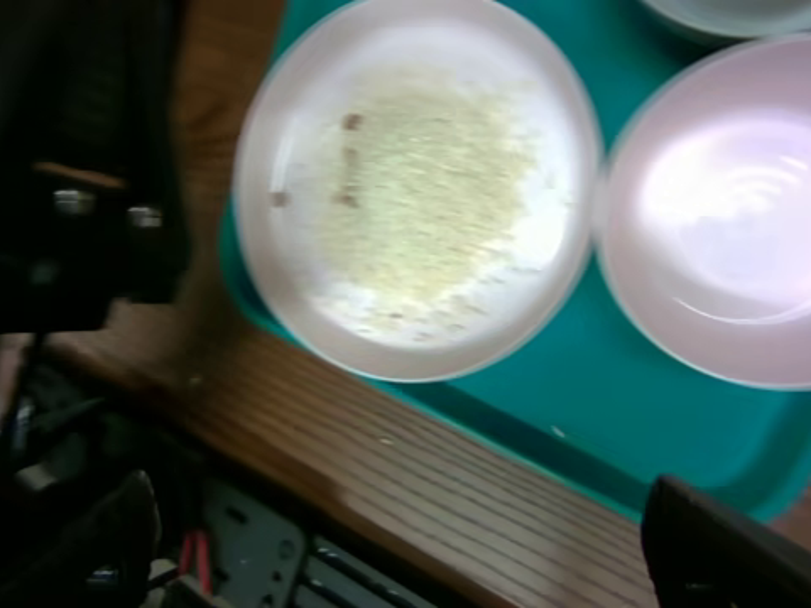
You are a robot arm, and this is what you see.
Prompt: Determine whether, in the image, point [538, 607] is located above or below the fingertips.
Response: Below

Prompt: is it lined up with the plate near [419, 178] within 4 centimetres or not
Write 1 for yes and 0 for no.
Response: 1

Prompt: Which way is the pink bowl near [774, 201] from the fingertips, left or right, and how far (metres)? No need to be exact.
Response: Right by 0.15 metres

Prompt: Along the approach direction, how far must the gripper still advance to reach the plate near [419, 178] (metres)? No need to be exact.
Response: 0.19 metres

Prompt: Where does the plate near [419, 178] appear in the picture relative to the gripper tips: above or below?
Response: Above

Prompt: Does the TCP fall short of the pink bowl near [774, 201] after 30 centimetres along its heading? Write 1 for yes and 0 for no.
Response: 0

